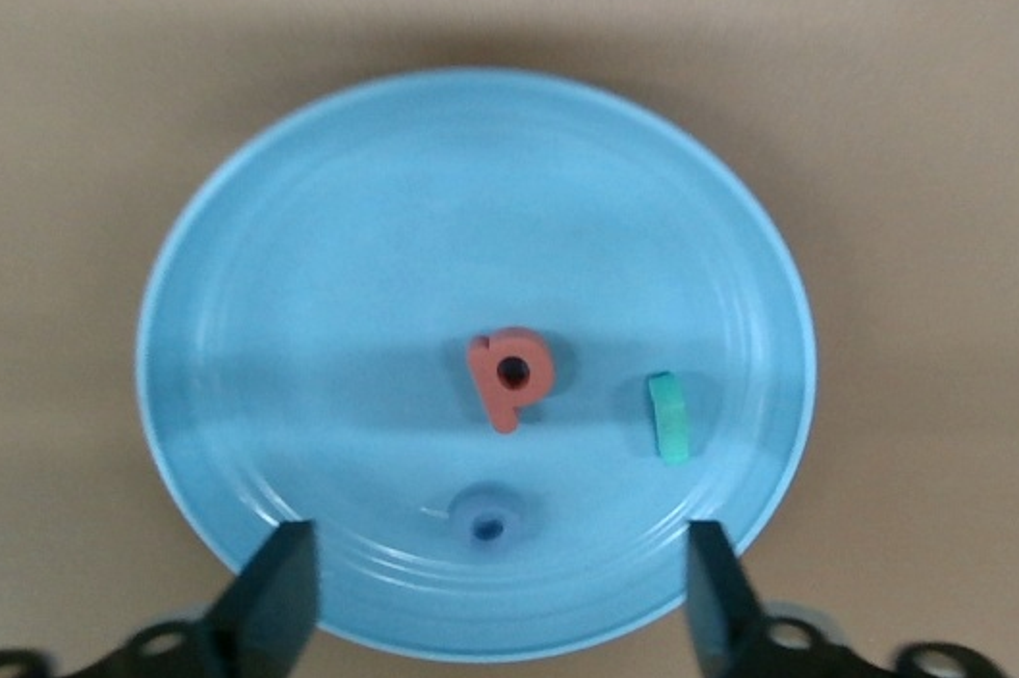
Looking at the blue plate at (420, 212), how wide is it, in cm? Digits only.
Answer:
19.5
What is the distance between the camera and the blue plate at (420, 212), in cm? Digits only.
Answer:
22.2
